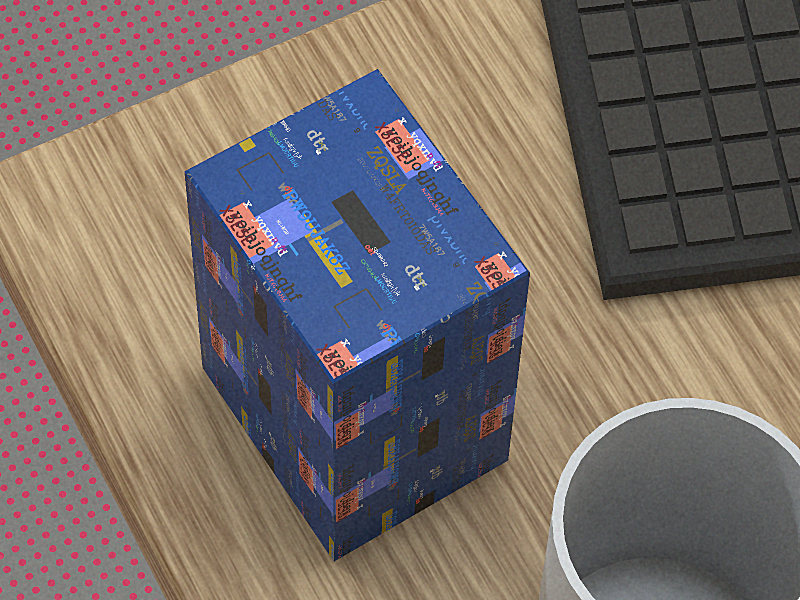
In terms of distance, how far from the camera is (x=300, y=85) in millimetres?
1015

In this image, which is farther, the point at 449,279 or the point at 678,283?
the point at 678,283

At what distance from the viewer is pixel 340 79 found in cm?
101.6

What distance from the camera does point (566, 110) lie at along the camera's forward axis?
100.4 centimetres

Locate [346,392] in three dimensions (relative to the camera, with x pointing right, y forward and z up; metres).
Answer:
(-0.015, 0.831, -0.026)

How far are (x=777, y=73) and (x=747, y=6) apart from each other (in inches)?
1.11

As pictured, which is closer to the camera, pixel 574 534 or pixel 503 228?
pixel 574 534

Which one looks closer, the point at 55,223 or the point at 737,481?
the point at 737,481

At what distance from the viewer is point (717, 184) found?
38.55 inches

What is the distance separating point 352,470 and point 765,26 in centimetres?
23.8

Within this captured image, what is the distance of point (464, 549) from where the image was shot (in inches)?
36.80

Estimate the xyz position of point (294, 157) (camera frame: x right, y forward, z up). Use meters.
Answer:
(-0.030, 0.853, 0.041)

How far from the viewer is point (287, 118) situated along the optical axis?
0.859m

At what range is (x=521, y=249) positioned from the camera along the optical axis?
0.986 m

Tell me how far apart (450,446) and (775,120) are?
173 mm

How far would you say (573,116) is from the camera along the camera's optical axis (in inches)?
39.19

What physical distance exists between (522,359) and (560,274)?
0.034 m
